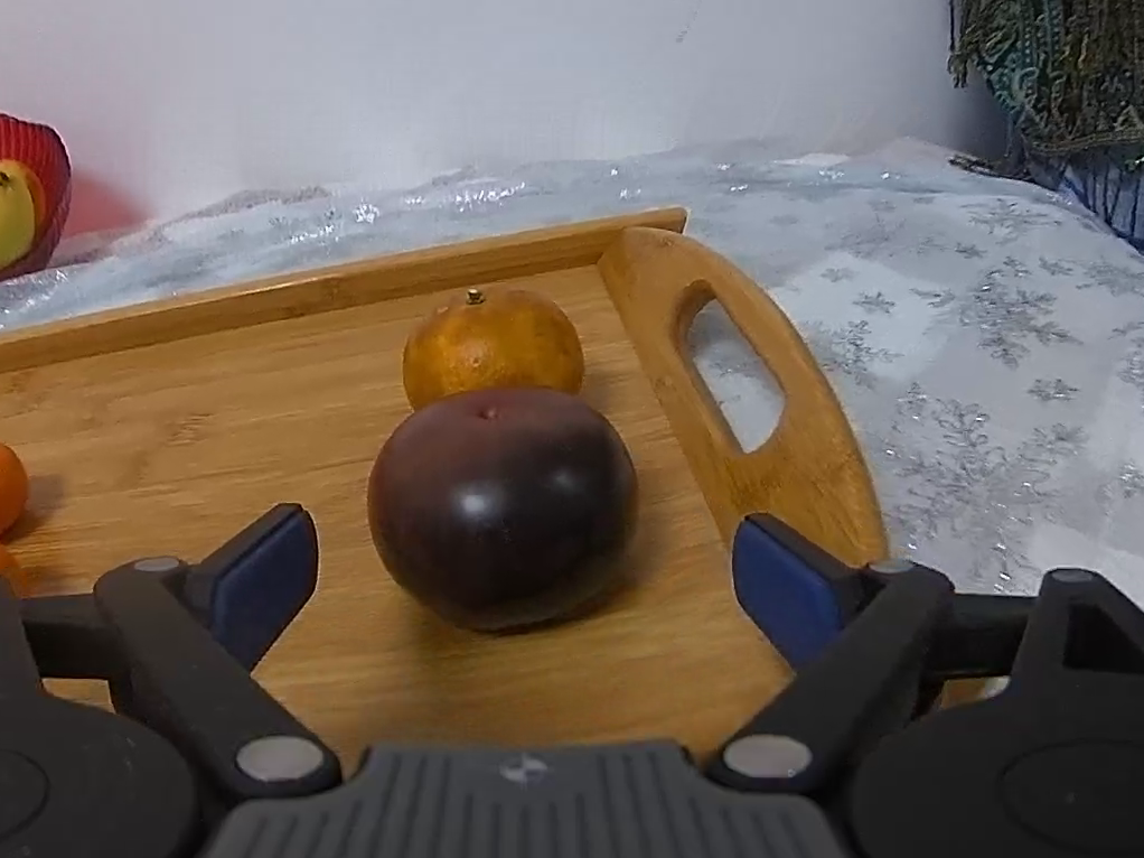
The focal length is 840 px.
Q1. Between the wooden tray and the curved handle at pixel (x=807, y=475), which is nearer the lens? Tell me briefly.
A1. the curved handle

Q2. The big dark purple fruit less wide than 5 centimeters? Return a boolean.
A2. false

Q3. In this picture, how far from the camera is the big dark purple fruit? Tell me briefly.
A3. It's 17.5 centimeters away.

